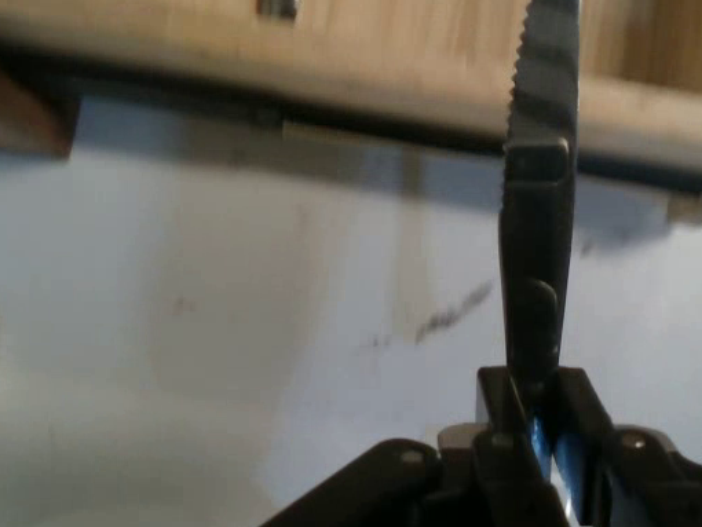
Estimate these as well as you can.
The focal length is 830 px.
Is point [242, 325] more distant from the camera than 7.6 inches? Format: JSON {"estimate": true}
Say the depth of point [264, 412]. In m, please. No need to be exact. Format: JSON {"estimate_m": 0.40}
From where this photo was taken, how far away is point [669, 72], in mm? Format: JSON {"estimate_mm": 397}
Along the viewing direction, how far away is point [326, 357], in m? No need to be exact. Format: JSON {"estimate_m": 0.41}
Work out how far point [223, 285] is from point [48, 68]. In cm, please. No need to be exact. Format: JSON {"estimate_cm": 12}
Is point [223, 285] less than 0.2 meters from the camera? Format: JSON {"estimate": false}
